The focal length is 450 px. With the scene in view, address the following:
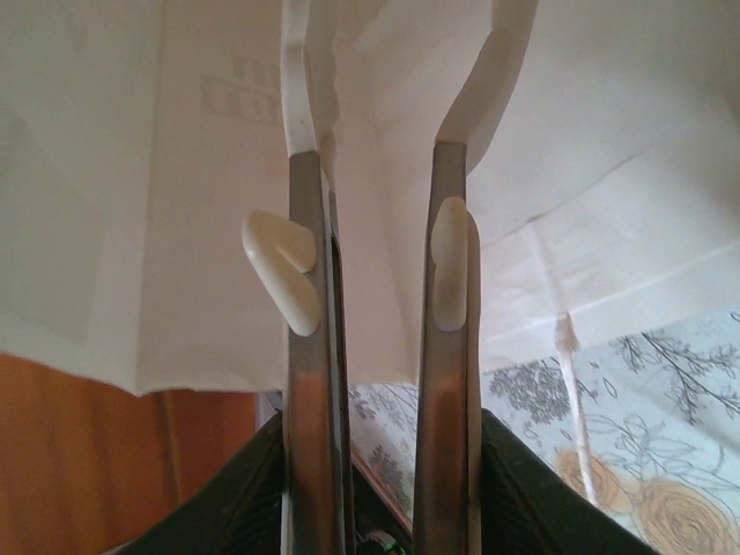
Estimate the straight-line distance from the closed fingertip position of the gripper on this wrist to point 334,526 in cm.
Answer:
2.4

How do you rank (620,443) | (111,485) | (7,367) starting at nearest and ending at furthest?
(620,443)
(7,367)
(111,485)

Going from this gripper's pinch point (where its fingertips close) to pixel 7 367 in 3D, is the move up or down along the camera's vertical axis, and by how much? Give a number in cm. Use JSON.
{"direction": "down", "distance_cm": 4.7}

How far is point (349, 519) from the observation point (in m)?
0.078

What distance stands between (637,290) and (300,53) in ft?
0.511

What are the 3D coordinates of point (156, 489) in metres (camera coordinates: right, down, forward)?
(-0.281, 0.272, 0.583)

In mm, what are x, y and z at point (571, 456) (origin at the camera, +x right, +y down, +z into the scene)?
(97, 85, 218)

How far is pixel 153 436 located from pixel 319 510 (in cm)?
55.7

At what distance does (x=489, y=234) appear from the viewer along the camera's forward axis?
0.238 m

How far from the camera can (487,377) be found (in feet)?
0.841

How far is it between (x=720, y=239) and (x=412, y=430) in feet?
0.761

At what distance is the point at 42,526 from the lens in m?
0.503

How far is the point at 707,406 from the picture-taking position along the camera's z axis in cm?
16.5

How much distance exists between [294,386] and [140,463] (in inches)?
22.80

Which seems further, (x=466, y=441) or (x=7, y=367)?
(x=7, y=367)

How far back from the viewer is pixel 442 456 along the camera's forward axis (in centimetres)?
7.8

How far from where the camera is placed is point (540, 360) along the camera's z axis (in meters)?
0.224

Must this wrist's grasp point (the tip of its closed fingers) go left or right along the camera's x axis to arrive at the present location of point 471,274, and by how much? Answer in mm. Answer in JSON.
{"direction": "right", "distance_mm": 18}

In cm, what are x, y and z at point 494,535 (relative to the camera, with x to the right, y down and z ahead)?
(2.0, 4.2, 7.4)

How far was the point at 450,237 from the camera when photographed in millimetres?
88

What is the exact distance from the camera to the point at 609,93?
175 millimetres

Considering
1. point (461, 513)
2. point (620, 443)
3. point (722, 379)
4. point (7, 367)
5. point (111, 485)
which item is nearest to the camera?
point (461, 513)

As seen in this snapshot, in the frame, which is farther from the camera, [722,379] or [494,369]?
[494,369]

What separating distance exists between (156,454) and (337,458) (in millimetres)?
581

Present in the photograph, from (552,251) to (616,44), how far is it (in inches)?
3.40

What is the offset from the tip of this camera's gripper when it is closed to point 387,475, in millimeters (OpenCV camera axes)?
(11, 127, 271)

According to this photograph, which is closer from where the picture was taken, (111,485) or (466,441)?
(466,441)
